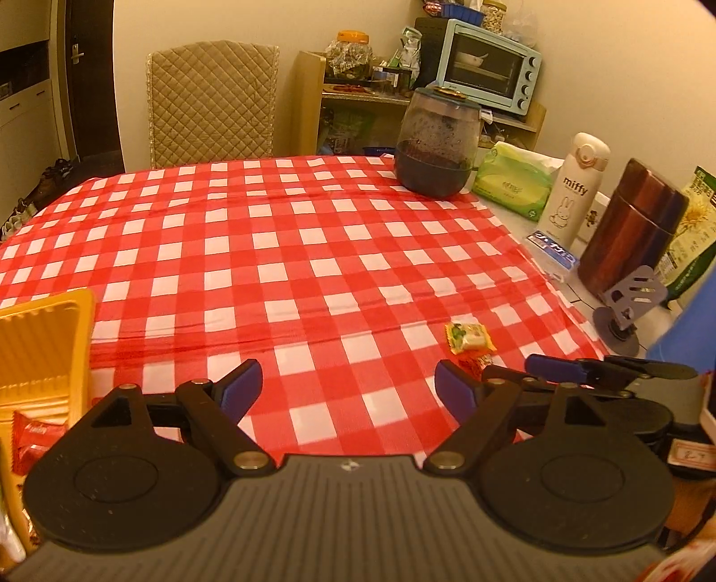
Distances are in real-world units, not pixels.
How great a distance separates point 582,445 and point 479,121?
1.667 feet

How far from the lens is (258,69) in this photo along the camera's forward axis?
89.2cm

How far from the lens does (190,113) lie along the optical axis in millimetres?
897

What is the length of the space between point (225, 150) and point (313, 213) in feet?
2.592

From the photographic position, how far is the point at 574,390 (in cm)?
8.1

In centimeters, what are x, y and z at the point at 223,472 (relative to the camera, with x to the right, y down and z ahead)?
(-2.6, 4.0, 5.9)

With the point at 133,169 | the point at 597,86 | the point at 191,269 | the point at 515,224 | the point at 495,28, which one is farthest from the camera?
the point at 133,169

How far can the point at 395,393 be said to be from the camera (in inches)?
9.81

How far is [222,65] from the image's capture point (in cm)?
84.5

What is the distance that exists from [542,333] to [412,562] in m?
0.345

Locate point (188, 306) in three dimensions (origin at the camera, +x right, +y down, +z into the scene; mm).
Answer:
(-149, 22, 284)

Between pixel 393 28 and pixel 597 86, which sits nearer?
pixel 597 86

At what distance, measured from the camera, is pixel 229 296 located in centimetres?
30.0

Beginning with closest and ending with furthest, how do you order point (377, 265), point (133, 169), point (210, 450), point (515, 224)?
1. point (210, 450)
2. point (377, 265)
3. point (515, 224)
4. point (133, 169)

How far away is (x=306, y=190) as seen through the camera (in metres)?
0.472

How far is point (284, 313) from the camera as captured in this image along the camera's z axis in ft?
0.963

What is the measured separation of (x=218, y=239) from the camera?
36.1 centimetres

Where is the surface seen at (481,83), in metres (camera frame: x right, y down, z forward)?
(0.501, -0.752, 1.023)

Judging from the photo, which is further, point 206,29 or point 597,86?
point 206,29

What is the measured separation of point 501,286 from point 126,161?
57.06 inches

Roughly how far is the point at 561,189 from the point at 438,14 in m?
0.974

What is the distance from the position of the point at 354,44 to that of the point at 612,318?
111.9 centimetres
